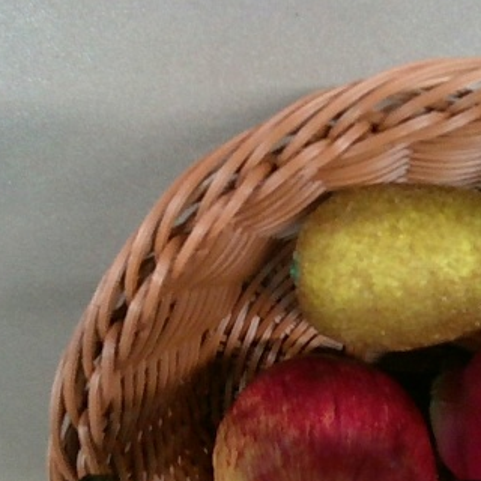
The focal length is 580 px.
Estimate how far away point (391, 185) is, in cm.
15.4
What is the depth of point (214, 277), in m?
0.17
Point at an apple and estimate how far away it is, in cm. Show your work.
Pixel: (323, 459)
Edges: (214, 477), (436, 477)
Size in the image = 436 − 214 = 222 px
Physical size ≈ 6.3 cm
Distance from the camera = focal length × physical size ÷ size in the image = 580 × 6.3 ÷ 222 = 16.5 cm
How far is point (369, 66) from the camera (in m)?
0.19
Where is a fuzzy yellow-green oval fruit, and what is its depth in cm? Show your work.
Pixel: (403, 265)
Edges: (412, 185), (412, 347)
Size in the image = 347 − 185 = 162 px
Physical size ≈ 4.3 cm
Distance from the camera = focal length × physical size ÷ size in the image = 580 × 4.3 ÷ 162 = 15.4 cm
